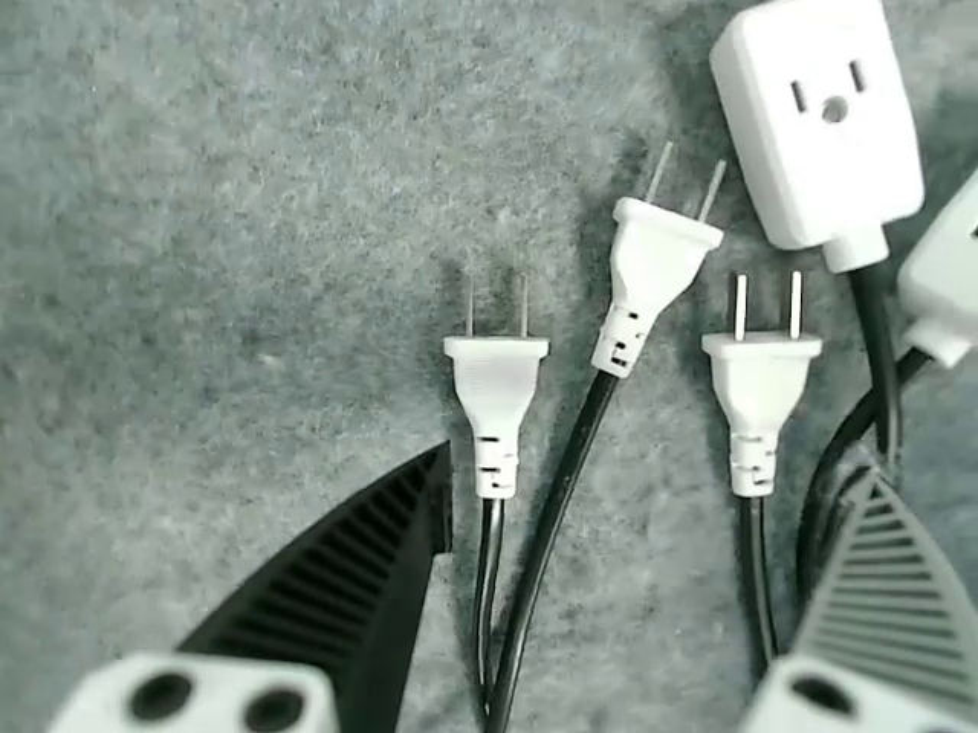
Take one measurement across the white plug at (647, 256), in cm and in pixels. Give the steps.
Real size ≈ 1.9 cm
Endpoints: (616, 235), (688, 284)
Size in pixels = √((688 - 616)² + (284 - 235)²) = 87 px
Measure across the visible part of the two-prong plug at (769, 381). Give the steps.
Real size ≈ 2.0 cm
Endpoints: (715, 393), (808, 374)
Size in pixels = √((808 - 715)² + (393 - 374)²) = 95 px
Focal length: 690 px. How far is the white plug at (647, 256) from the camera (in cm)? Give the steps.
Distance from the camera = focal length · real size / size in pixels = 690 · 1.9 / 87 = 15.1 cm
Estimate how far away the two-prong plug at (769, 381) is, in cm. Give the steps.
Distance from the camera = focal length · real size / size in pixels = 690 · 2.0 / 95 = 14.5 cm
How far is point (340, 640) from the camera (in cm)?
8.6
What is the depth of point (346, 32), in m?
0.159
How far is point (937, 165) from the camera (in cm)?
15.4
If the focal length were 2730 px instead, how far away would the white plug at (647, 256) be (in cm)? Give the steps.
Distance from the camera = focal length · real size / size in pixels = 2730 · 1.9 / 87 = 59.6 cm
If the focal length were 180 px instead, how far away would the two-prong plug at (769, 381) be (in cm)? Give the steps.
Distance from the camera = focal length · real size / size in pixels = 180 · 2.0 / 95 = 3.8 cm
